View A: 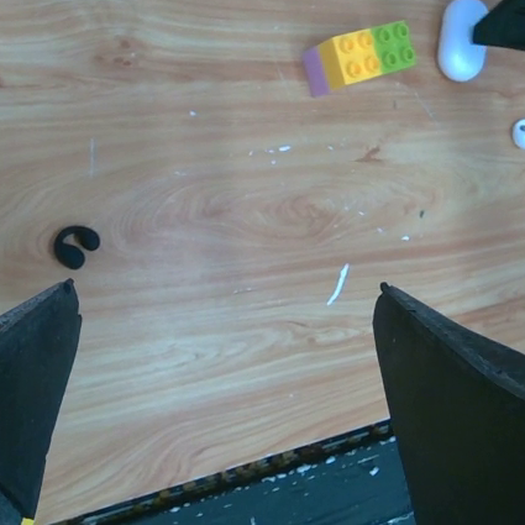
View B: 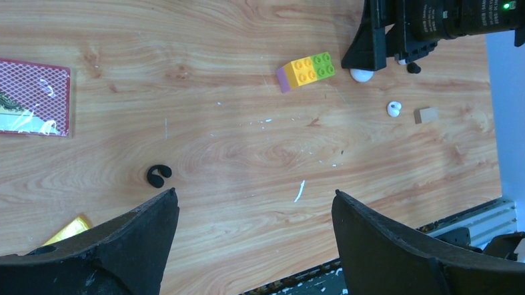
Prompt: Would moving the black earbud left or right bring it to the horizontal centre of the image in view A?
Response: Right.

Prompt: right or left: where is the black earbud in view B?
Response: Left.

